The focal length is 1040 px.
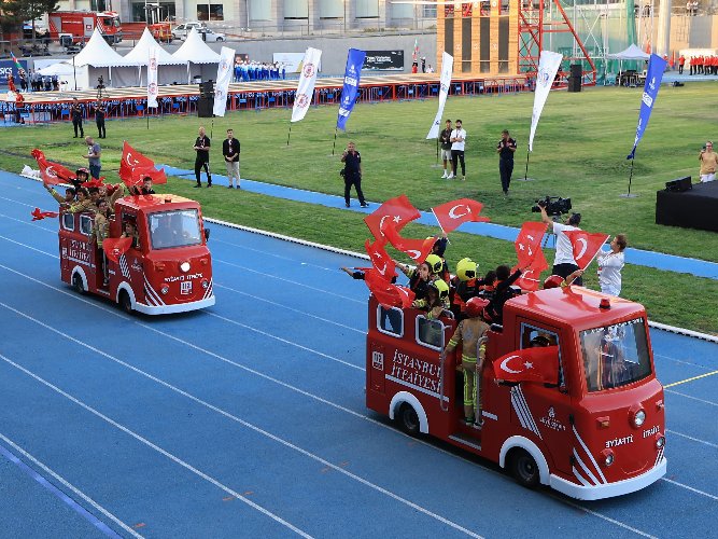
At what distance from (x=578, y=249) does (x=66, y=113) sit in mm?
46349

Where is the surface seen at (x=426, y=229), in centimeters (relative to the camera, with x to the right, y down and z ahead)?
(160, -95, 2446)

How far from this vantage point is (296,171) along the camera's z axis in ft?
111

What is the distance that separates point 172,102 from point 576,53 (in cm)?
3243

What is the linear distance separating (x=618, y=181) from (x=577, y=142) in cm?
928

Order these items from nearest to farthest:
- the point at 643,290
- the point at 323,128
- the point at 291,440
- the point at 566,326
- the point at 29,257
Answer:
the point at 566,326 < the point at 291,440 < the point at 643,290 < the point at 29,257 < the point at 323,128

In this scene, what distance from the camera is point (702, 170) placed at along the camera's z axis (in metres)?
27.5

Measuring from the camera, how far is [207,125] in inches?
1956

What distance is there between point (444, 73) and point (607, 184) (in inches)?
279

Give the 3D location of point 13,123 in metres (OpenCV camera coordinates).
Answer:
(-17.64, -7.45, 53.10)

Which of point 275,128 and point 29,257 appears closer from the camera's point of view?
point 29,257

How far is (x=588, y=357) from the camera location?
10238 millimetres

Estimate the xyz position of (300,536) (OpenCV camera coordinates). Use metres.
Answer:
(-0.56, 2.54, 9.91)

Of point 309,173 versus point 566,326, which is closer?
point 566,326

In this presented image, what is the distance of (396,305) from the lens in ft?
40.5

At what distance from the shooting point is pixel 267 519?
10.3 m

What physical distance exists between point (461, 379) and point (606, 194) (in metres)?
17.8

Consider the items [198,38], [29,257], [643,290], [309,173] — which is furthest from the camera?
[198,38]

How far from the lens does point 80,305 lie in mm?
18889

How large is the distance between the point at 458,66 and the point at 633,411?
6929 cm

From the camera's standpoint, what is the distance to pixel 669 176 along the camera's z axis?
31184mm

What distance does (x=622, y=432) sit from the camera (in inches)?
401
